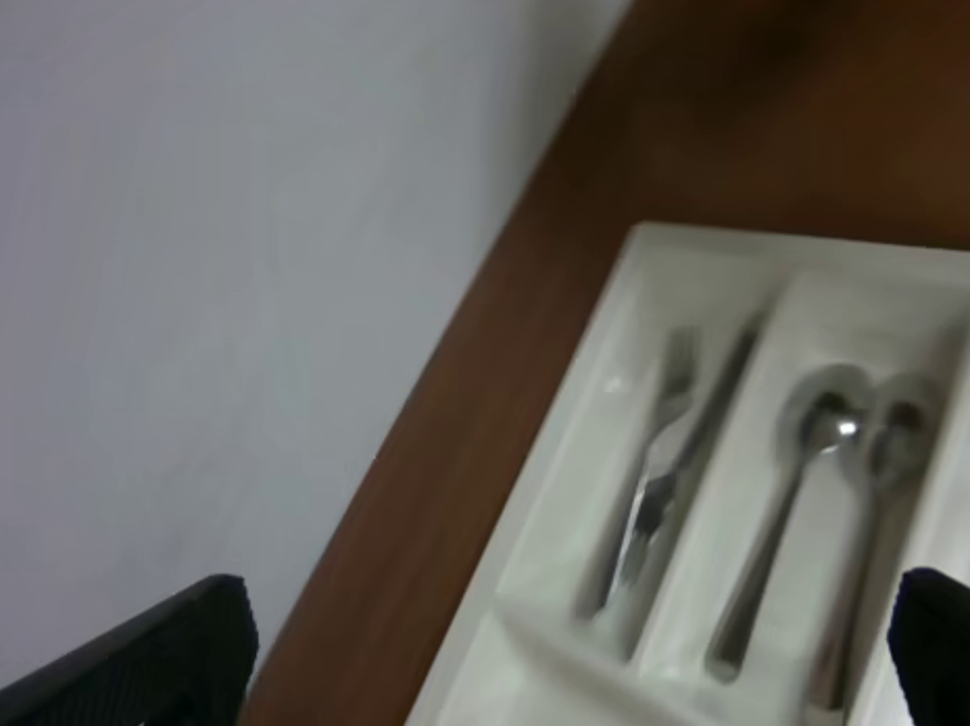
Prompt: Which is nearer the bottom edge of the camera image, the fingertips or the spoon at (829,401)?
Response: the fingertips

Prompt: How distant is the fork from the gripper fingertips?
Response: approximately 32.4 cm

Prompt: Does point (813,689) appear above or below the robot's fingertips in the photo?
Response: below

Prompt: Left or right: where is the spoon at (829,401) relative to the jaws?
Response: right

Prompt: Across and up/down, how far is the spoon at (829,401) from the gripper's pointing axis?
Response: right: 14.1 cm and down: 11.2 cm

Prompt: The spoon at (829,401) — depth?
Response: approximately 38.1 cm

